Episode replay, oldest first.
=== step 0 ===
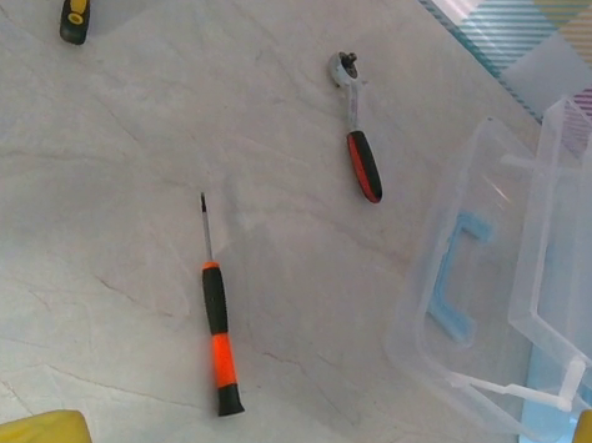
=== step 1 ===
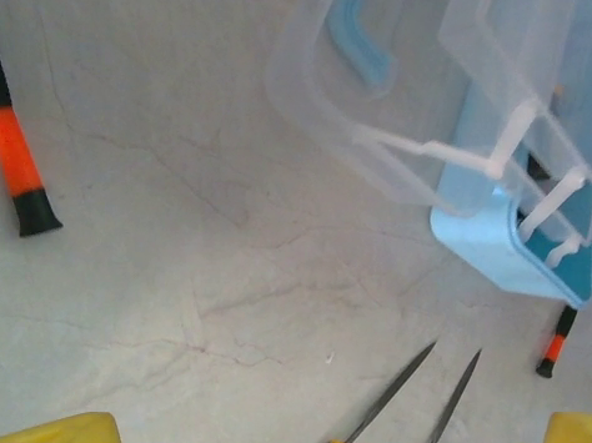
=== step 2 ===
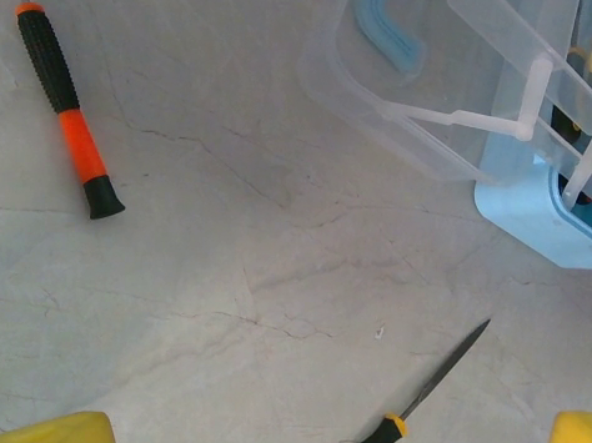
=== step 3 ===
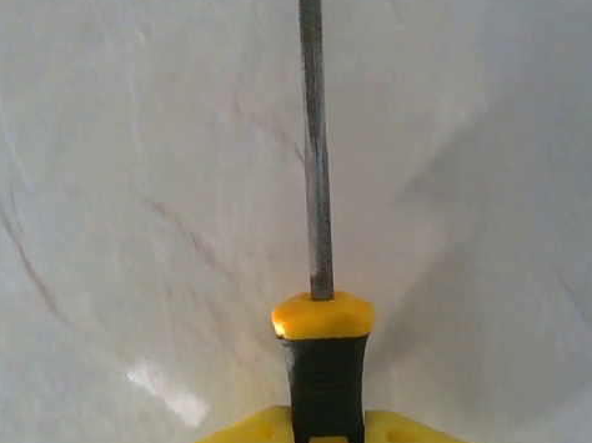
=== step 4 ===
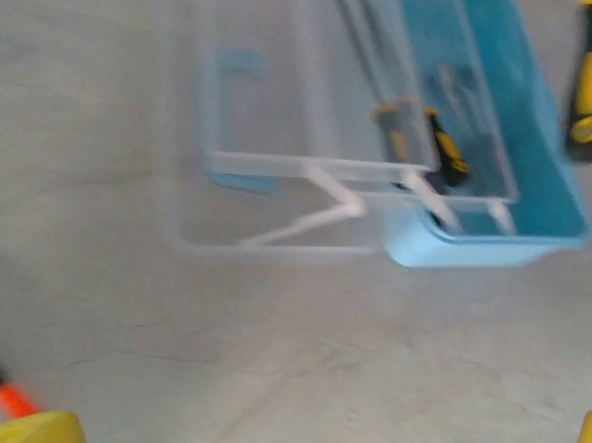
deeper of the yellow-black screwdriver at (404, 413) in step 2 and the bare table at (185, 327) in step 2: The yellow-black screwdriver
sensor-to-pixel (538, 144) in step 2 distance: 0.270 metres
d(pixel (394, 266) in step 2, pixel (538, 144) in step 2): 0.115 metres
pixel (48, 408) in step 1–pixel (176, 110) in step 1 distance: 0.145 metres
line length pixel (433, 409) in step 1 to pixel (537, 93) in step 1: 0.261 metres
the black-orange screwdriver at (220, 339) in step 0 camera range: 0.299 metres
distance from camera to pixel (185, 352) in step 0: 0.295 metres
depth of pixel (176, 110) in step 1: 0.244 metres
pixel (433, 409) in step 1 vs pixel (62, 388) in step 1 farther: Pixel (433, 409) in step 1
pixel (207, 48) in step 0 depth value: 0.397 metres
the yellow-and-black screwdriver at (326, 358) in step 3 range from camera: 0.077 metres
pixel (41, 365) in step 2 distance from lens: 0.219 metres
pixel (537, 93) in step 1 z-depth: 0.204 metres
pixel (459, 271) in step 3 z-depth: 0.090 metres
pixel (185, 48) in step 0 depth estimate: 0.385 metres
